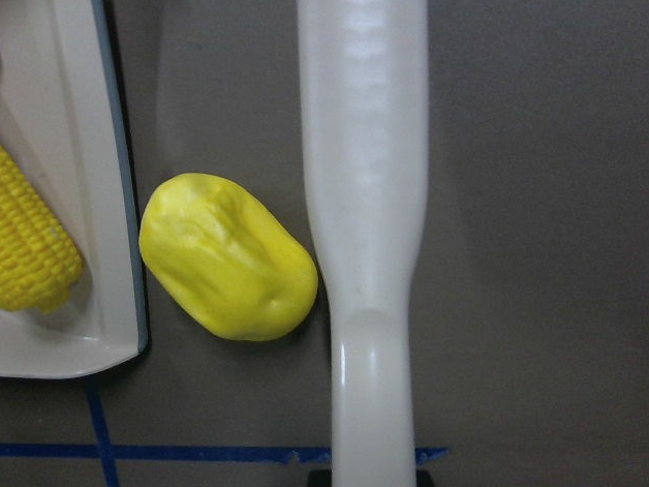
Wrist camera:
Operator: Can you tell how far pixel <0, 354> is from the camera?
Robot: 29.2 cm
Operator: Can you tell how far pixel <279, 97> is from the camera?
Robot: 24.0 cm
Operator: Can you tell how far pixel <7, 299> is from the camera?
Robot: 25.0 cm
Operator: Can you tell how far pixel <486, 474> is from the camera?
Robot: 25.6 cm
